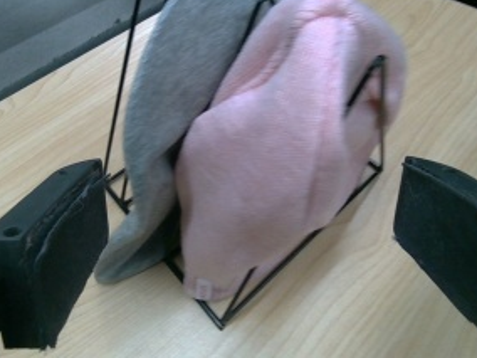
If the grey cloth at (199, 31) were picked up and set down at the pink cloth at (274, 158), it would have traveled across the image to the right.
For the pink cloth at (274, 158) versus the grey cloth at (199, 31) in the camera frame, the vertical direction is down.
